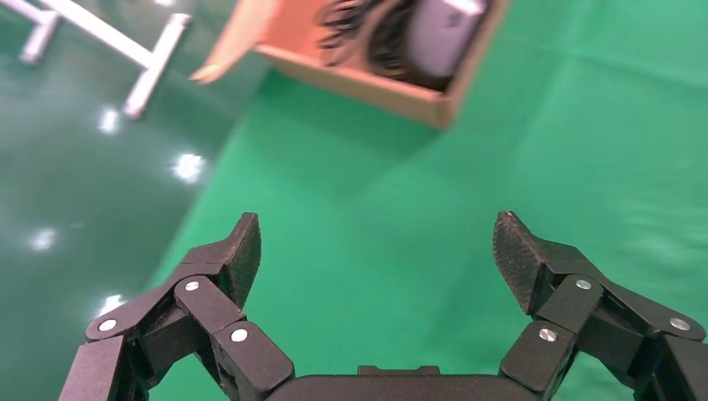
the spot at x=301, y=353 depth from viewpoint ... 30.5 centimeters.
Distance (the spot at x=682, y=368, the box at pixel x=368, y=83) ... 25.5 centimeters.
the spot at x=486, y=188 depth estimate ... 27.7 centimeters.
viewer distance to the spot at x=380, y=155 ... 31.5 centimeters.
distance the spot at x=243, y=273 to the spot at x=388, y=363 ... 18.7 centimeters.
depth to the box at pixel x=368, y=83 ... 28.8 centimeters.
